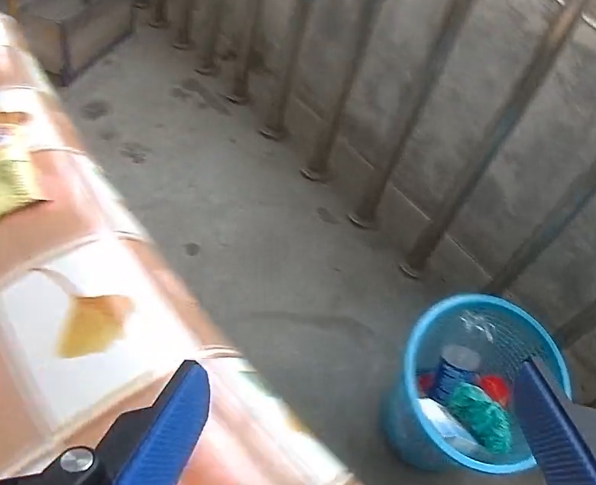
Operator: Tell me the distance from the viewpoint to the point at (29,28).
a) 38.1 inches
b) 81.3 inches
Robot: a
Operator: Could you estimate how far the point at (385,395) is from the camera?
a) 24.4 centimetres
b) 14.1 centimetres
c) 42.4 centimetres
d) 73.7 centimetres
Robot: d
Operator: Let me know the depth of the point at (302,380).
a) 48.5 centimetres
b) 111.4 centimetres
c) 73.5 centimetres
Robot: c
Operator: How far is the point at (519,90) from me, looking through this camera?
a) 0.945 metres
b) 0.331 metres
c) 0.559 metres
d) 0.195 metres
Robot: c
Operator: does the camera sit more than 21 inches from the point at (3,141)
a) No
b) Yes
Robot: a
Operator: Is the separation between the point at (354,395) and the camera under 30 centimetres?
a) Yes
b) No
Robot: b
